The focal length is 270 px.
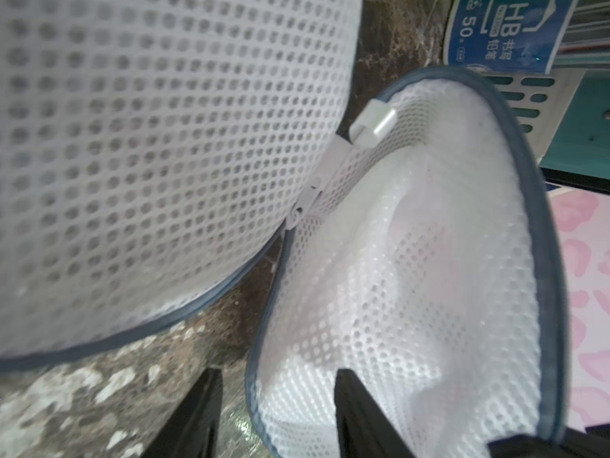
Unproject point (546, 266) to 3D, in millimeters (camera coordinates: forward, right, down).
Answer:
(90, 73, 11)

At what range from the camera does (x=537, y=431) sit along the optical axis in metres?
0.09

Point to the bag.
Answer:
[421, 302]

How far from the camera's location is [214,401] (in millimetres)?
73

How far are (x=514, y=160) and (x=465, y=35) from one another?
6.78 inches

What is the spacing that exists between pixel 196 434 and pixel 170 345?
61 millimetres

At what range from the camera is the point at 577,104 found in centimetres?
23.2

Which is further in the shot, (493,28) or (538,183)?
(493,28)

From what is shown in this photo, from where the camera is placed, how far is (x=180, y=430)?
0.06 meters

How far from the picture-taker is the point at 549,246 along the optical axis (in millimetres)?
90

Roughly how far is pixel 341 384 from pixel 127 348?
82mm

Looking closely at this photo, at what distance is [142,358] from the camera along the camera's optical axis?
4.12 inches

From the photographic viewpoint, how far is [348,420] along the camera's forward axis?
86 millimetres

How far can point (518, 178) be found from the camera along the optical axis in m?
0.10

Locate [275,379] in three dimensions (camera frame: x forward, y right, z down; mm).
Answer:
(119, -14, 63)

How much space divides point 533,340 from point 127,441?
0.17 meters

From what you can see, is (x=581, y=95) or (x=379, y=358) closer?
(x=379, y=358)

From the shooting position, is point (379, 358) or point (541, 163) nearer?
point (379, 358)
